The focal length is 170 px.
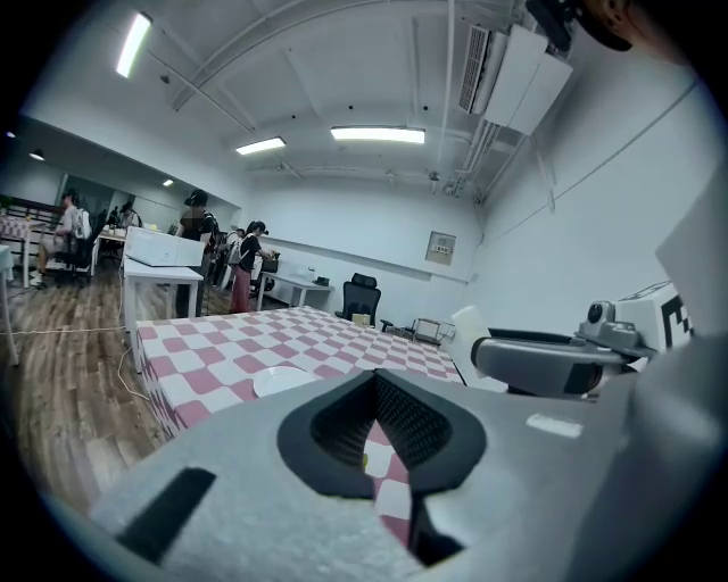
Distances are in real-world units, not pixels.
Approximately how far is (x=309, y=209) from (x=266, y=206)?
137.1 cm

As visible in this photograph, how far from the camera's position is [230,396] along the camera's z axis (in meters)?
0.261

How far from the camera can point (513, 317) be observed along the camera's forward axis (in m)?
1.378

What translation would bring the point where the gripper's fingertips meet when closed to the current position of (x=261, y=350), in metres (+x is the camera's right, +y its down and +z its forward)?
(-0.345, 0.145, 0.365)

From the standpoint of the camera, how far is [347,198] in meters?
3.279

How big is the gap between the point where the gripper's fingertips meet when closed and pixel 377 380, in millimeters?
15

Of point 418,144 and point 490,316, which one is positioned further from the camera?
point 418,144

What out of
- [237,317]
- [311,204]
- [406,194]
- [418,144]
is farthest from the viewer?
[311,204]

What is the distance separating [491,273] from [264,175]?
217.49 inches

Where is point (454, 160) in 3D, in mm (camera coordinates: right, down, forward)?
(1384, -2043, 2200)

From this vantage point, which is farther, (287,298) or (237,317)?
(287,298)

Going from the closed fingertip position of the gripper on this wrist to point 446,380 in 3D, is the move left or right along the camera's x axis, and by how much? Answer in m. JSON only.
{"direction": "right", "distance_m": 0.298}

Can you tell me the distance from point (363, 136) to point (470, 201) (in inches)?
88.01

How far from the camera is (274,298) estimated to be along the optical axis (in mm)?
3735

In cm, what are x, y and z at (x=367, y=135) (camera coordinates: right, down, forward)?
(0.3, -190.5, 172.4)

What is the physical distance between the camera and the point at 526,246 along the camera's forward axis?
136.1cm

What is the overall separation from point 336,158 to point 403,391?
3.938 meters

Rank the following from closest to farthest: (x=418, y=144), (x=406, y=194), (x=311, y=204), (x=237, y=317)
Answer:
(x=237, y=317)
(x=418, y=144)
(x=406, y=194)
(x=311, y=204)

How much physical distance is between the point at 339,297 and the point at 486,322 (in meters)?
2.524

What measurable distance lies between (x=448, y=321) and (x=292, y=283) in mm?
2714

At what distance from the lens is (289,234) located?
11.739 feet

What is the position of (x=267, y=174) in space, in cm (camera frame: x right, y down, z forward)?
(-260.1, -297.5, 362.3)

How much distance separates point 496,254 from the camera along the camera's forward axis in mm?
2016

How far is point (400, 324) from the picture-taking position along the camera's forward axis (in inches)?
121.47

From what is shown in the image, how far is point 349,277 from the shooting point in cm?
331.4

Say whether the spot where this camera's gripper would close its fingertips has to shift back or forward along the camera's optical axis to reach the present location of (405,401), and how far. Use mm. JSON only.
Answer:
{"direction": "back", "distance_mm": 36}

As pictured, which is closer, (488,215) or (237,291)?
(237,291)
